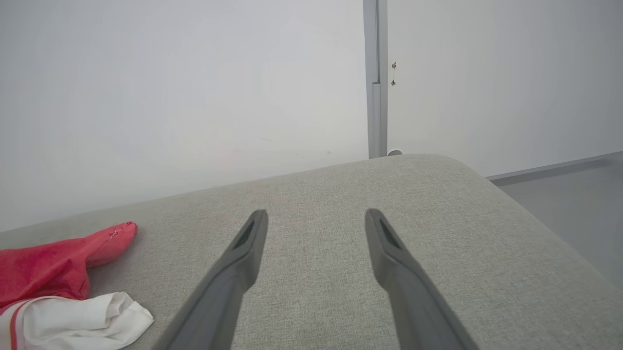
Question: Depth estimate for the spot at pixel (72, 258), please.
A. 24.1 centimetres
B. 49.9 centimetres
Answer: A.

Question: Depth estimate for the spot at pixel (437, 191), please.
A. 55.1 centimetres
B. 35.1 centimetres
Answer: B.

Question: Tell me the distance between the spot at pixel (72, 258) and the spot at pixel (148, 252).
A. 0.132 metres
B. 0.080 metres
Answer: B.

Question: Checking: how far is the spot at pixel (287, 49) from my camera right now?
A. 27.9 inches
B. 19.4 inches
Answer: B.

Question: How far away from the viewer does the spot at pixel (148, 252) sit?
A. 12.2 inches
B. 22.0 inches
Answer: A.

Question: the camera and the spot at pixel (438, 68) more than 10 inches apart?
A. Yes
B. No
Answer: A.

